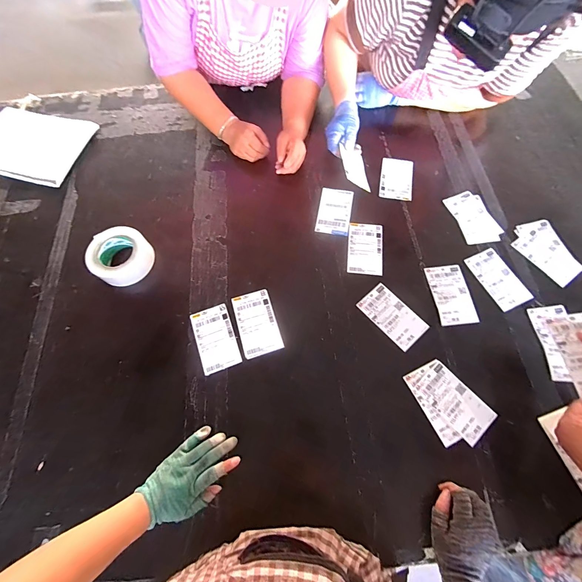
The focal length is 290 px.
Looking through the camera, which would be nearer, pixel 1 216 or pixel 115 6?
pixel 1 216

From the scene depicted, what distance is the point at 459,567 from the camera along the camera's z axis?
428 millimetres

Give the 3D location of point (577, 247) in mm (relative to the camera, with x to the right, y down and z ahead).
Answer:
(720, -108, 734)

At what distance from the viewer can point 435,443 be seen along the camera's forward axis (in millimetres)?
540

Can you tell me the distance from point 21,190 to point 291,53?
0.785 metres

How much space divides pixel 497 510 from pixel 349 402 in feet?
0.978

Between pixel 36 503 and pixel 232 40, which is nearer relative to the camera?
pixel 36 503

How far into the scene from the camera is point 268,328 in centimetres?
61.9

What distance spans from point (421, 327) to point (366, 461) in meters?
0.287

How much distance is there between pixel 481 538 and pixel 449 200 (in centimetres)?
69.1

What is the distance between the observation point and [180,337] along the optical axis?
617 millimetres

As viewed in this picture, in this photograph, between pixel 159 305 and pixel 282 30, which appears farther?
pixel 282 30

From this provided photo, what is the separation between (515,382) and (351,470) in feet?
1.244

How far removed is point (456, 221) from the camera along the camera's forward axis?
729 millimetres

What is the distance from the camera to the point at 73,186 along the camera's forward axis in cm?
75.0

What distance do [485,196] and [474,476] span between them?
0.646 metres

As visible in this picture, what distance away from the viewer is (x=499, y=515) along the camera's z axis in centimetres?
50.3

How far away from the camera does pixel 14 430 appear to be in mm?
538

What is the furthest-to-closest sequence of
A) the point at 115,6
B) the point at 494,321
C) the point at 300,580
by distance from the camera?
the point at 115,6
the point at 494,321
the point at 300,580

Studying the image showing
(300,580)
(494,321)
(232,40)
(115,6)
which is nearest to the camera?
(300,580)

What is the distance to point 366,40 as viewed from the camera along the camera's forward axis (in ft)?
2.426

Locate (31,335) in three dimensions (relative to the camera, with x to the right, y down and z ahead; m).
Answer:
(-0.532, 0.092, 0.598)

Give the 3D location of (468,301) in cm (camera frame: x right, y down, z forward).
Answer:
(38.9, 2.4, 64.1)
